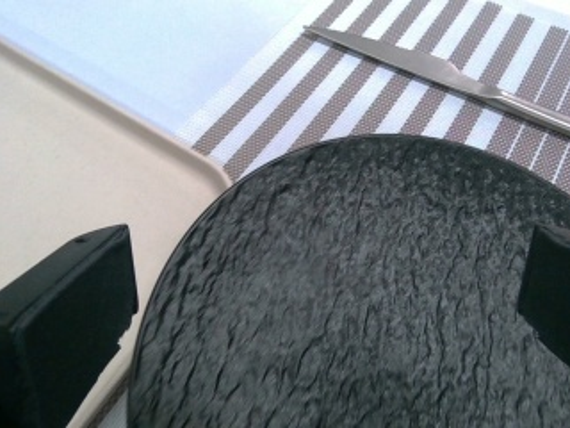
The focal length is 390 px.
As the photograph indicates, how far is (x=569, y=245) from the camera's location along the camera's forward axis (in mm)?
78

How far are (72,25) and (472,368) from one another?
1.019 ft

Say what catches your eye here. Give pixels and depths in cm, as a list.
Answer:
- table knife [481,88]: 22.5 cm
- beige tray [22,161]: 21.3 cm
- black rough-textured plate [358,250]: 17.1 cm

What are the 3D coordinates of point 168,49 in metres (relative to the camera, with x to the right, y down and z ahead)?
(-0.076, -0.107, 0.252)

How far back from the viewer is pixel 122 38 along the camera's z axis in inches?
10.13

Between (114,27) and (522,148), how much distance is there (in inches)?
10.52

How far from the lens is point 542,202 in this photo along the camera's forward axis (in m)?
0.171

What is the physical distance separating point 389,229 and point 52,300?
141mm

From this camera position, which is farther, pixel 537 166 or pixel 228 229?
pixel 537 166

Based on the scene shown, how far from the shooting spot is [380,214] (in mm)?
177

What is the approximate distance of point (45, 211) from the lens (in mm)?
198

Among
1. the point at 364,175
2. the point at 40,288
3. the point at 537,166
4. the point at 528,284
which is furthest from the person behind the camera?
the point at 537,166

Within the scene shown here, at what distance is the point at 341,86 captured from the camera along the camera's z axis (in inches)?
9.20

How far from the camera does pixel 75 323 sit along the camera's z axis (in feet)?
0.225

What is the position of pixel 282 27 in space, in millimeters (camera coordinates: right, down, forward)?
(-2, -125, 260)

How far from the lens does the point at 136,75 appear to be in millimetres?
242

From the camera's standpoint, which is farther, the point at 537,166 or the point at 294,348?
the point at 537,166

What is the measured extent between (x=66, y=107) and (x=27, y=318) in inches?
8.17
